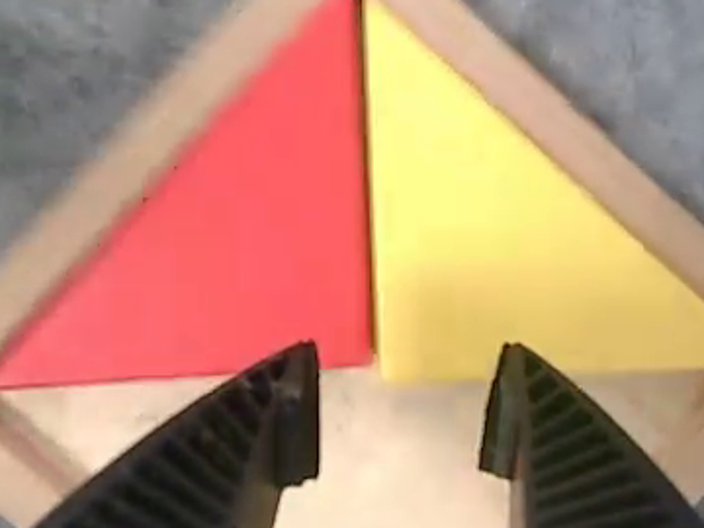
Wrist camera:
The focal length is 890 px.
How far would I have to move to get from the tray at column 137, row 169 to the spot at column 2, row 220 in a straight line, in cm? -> 3.0 cm or so.
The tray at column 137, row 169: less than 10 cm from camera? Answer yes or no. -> no
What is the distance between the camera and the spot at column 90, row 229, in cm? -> About 15.7 cm.
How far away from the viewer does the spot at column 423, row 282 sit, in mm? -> Somewhere near 159 mm.
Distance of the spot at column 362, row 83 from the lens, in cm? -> It's about 15.6 cm away.
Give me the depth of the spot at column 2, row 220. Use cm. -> Estimated at 16.6 cm.
